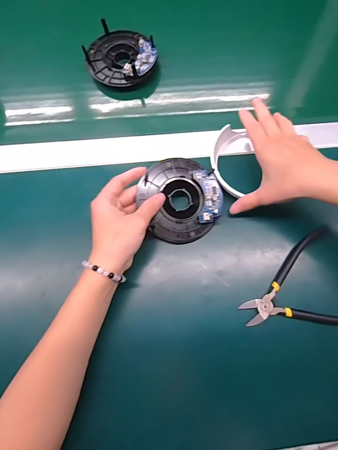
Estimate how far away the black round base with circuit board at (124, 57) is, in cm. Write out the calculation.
Endpoints: (82, 45), (151, 70)
Actual size ≈ 10.8 cm
Size in pixels = √((151 - 82)² + (70 - 45)²) = 73 px
Focal length ≈ 260 px
Depth = focal length × actual size / size in pixels = 260 × 10.8 / 73 = 38.5 cm
